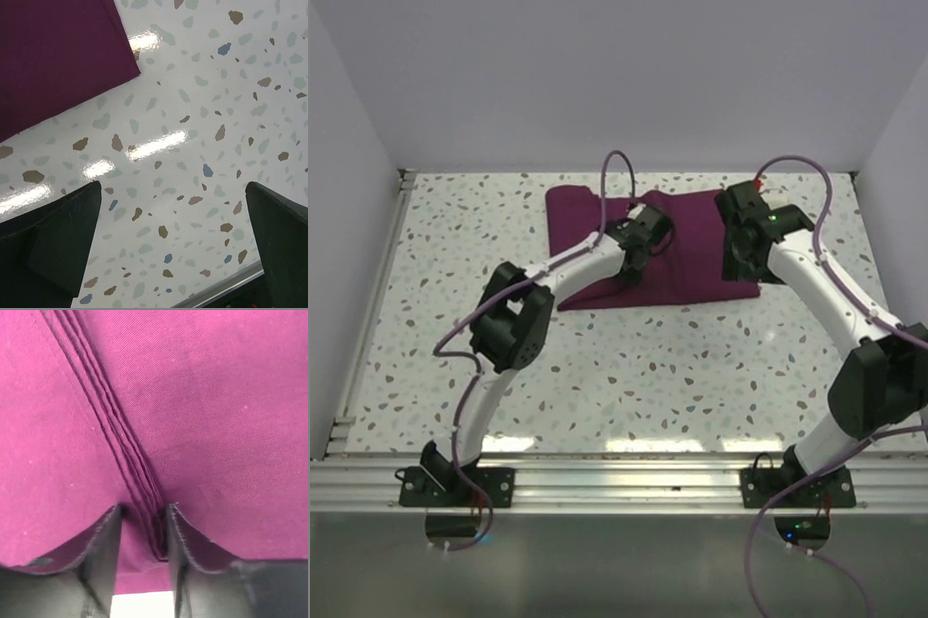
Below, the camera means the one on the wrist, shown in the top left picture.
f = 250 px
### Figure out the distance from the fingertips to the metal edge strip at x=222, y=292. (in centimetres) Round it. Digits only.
33

